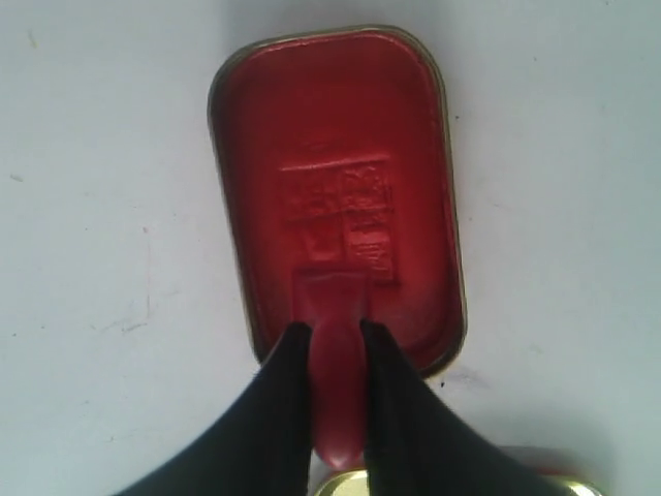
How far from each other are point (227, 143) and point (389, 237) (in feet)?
0.240

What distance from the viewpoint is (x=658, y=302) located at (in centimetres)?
21.0

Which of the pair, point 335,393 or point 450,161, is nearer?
point 335,393

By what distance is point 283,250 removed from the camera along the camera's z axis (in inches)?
7.97

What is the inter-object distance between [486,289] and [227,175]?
116 mm

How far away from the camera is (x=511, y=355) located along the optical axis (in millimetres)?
216

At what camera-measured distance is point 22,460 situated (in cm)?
23.4

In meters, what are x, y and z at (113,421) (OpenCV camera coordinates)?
(-0.096, 0.087, 0.228)

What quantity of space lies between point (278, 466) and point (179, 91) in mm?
168

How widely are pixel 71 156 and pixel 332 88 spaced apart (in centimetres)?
10.9

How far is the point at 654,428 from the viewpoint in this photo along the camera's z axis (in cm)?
22.0

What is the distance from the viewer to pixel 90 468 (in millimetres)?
233

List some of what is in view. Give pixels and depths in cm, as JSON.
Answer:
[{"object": "open red ink tin", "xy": [336, 155], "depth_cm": 19.6}, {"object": "red stamp", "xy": [336, 397], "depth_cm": 10.0}]

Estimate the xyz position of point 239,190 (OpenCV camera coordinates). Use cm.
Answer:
(-3.5, -1.3, 19.9)

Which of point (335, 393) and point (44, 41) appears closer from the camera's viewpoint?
point (335, 393)

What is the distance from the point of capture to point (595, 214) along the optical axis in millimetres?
204

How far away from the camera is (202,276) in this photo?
0.703 ft

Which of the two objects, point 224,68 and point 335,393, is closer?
point 335,393
